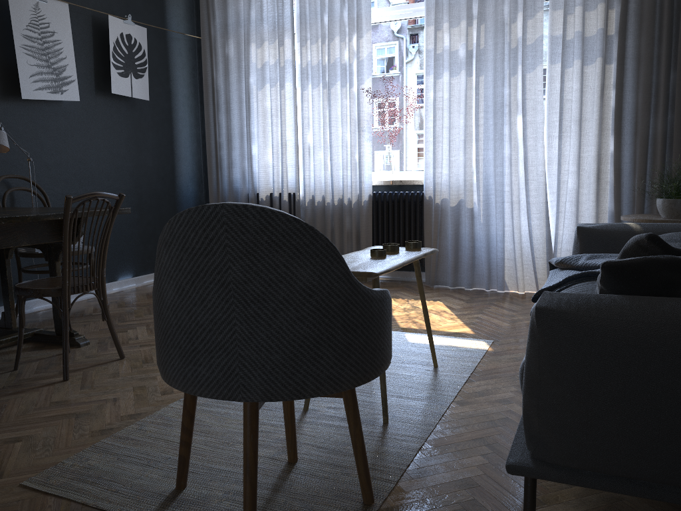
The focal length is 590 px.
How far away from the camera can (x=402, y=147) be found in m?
5.04

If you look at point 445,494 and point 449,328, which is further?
point 449,328

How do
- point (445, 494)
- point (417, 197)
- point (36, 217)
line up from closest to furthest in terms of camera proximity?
point (445, 494) → point (36, 217) → point (417, 197)

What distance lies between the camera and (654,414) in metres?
1.14

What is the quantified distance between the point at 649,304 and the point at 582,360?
18 centimetres

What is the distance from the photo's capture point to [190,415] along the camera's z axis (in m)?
1.61

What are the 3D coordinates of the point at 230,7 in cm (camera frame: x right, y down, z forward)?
(-96, -224, 513)

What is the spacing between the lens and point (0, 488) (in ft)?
5.52

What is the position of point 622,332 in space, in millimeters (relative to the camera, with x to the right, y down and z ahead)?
(555, 132, 1158)

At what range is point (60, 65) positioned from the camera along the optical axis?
13.3ft

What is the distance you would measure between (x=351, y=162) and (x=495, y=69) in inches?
50.9

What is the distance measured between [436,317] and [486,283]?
38.4 inches

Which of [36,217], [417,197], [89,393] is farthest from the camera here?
[417,197]

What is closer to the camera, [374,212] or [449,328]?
[449,328]

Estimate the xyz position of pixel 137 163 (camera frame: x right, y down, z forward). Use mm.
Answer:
(-1677, -838, 4867)

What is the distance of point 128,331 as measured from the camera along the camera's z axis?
3.44 meters

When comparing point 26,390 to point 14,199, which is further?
point 14,199

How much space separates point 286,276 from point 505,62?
11.6ft

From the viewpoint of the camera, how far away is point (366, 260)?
225cm

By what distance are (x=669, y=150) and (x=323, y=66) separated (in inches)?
103

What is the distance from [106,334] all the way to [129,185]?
1.81 meters

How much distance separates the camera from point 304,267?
1.29 metres

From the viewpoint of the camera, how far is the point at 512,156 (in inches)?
167
